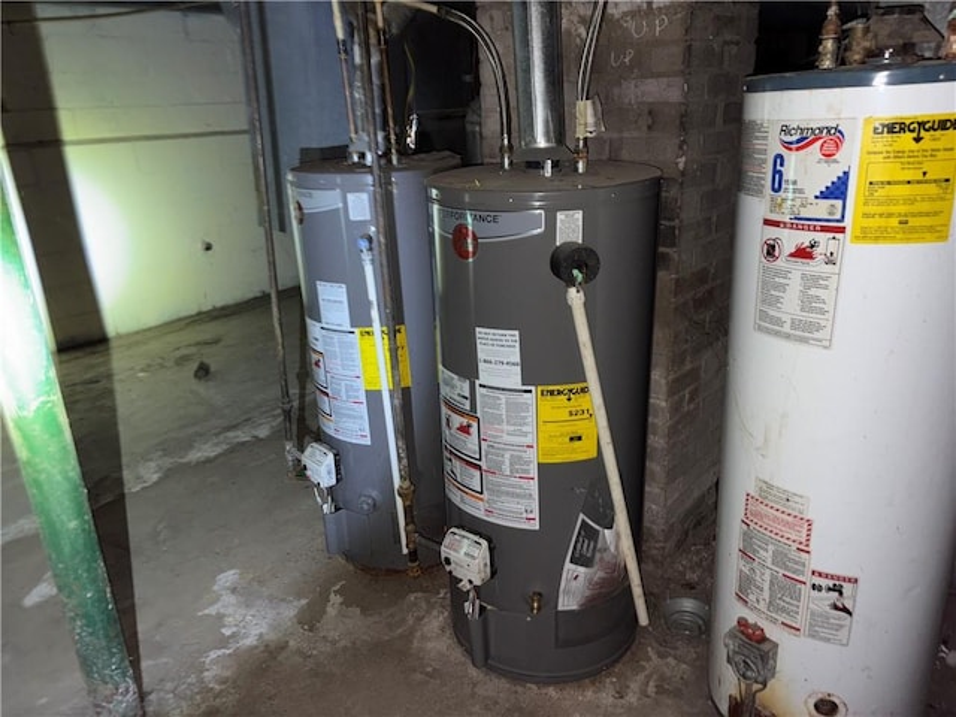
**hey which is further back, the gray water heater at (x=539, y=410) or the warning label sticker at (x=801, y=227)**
the gray water heater

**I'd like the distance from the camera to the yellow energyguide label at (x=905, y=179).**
about 2.00 metres

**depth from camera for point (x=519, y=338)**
about 2.45 metres

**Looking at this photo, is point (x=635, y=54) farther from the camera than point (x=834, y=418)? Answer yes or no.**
yes

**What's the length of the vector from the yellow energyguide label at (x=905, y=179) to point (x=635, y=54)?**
about 1.02 metres

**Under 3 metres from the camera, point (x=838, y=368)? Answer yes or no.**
yes

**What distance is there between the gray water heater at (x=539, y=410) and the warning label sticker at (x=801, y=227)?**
about 0.78 metres

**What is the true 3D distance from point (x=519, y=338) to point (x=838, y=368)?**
about 0.76 metres

